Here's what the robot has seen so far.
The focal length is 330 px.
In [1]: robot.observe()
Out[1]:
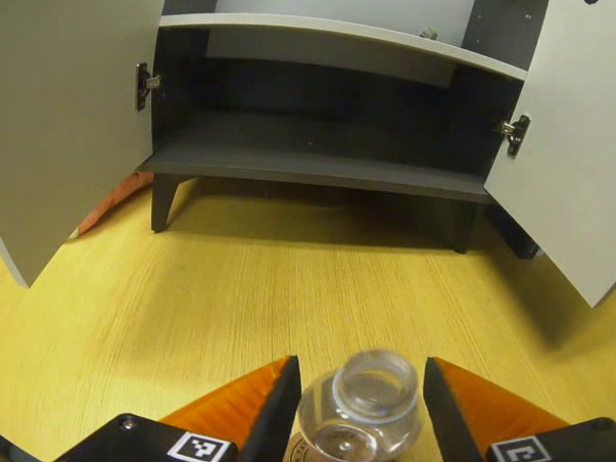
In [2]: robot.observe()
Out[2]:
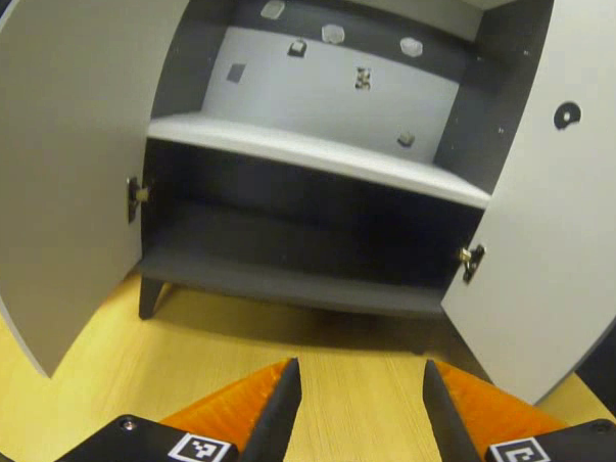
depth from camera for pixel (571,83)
247 millimetres
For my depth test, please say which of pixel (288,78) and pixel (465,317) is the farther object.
Pixel (288,78)
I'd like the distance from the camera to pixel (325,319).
514 millimetres
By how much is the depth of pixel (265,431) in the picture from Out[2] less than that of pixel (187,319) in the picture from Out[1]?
223 millimetres
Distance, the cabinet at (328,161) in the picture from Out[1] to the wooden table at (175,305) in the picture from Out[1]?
254 millimetres
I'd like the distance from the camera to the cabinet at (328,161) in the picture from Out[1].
377 millimetres
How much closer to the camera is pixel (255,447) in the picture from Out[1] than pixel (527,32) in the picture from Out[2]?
258 millimetres
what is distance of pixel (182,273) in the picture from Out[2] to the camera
373 millimetres
